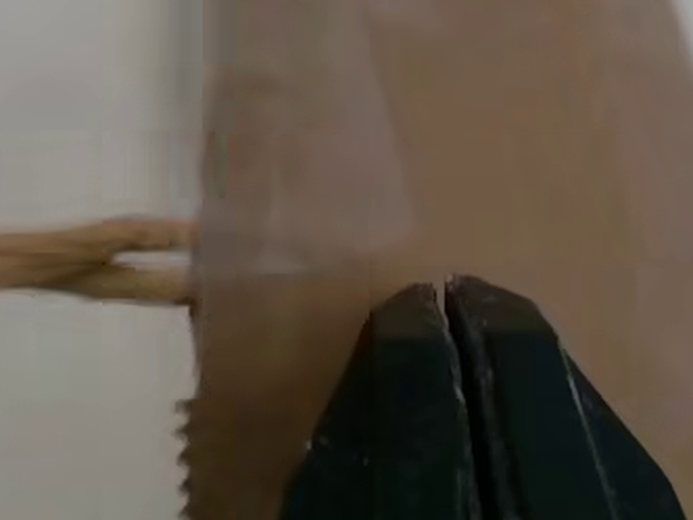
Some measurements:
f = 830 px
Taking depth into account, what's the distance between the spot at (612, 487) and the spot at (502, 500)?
0.4 inches
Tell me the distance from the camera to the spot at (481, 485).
2.6 inches
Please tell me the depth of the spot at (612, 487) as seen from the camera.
2.5 inches
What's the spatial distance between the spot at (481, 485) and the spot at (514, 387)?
0.4 inches
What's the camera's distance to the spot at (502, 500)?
2.4 inches
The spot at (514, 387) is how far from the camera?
2.8 inches
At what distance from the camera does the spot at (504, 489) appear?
2.5 inches
